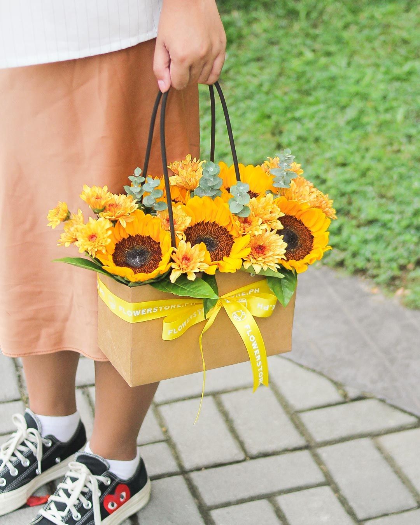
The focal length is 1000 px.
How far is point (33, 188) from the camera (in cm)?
132.9
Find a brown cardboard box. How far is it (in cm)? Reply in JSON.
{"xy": [182, 350], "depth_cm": 128.0}
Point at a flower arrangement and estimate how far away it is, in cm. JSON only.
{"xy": [202, 226], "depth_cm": 125.1}
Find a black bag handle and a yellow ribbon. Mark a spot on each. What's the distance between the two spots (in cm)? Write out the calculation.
Black bag handle: pixel (164, 145), depth ≈ 123.6 cm
Yellow ribbon: pixel (195, 314), depth ≈ 126.3 cm
Offset in the image plane ≈ 21.3 cm
Depth offset = 126.3 - 123.6 = 2.7 cm
Distance = sqrt(offset in the image plane^2 + depth offset^2) = sqrt(21.3^2 + 2.7^2) = 21.5 cm
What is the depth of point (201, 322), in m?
1.278
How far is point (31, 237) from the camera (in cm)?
136.5
